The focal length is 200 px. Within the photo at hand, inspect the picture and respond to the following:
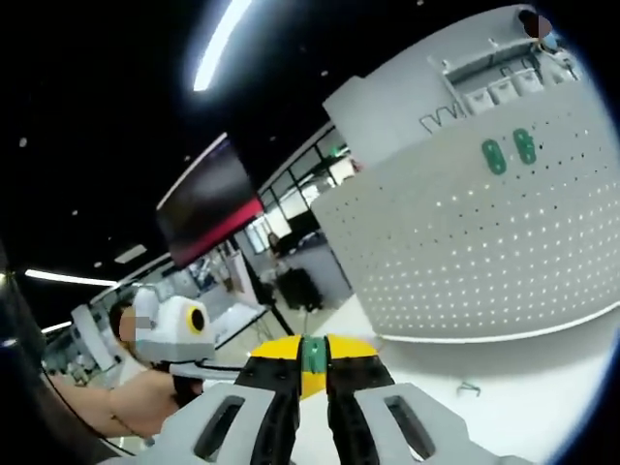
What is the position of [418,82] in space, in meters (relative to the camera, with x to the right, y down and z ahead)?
(1.332, -2.008, 1.794)

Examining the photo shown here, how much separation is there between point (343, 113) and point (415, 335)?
303.0cm

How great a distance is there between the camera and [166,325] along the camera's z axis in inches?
5.17

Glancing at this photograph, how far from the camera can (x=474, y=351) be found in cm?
25.0

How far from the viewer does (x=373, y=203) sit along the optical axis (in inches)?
12.75

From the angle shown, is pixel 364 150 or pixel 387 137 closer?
pixel 387 137

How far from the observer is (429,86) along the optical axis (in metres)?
1.73

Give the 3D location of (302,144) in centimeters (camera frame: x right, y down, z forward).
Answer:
(-23.6, -201.8, 404.3)

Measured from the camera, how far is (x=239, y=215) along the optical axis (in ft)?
2.23

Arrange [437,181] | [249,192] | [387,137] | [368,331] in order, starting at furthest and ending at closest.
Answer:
1. [387,137]
2. [249,192]
3. [368,331]
4. [437,181]

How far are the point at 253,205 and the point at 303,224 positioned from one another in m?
2.50

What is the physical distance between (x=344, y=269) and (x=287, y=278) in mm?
2347

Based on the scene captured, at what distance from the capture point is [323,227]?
0.43 meters

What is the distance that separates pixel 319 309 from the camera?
8.768 ft

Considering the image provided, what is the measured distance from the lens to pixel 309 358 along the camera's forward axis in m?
0.09

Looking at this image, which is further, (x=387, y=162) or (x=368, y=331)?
(x=368, y=331)

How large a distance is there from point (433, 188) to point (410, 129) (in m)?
2.60
